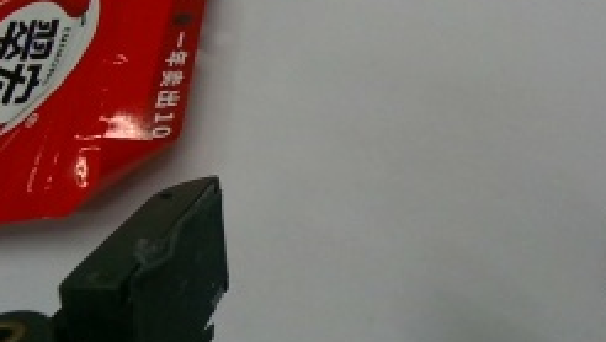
Question: How far is pixel (x=72, y=168) from where the picture was taken, in centimeters? Digits only.
Answer: 17.8

Question: What distance is pixel (x=254, y=109) from the camera at, in centimeters? Digits only.
Answer: 20.1

Question: If I'm looking through this camera, how far away is pixel (x=294, y=161), in centimeters? Digits only.
Answer: 18.3

Question: Now determine: pixel (x=582, y=178) or pixel (x=161, y=242), which is farther from the camera?
Answer: pixel (x=582, y=178)

Question: How far back from the lens is pixel (x=294, y=67), in centimeters? Digits only.
Answer: 20.5

Question: Let me know the depth of pixel (x=390, y=264). (in centimeters) Digits only.
Answer: 15.4

